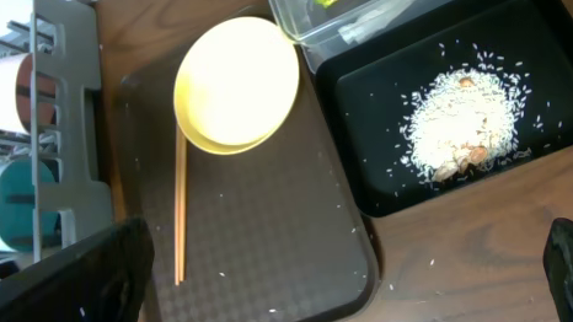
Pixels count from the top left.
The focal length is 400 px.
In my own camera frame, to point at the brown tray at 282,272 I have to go down.
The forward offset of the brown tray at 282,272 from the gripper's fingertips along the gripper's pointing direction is 26.2 centimeters.
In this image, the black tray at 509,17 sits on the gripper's right.
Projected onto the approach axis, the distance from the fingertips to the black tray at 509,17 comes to 37.6 centimeters.
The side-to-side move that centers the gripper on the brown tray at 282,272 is 7.1 centimeters left.
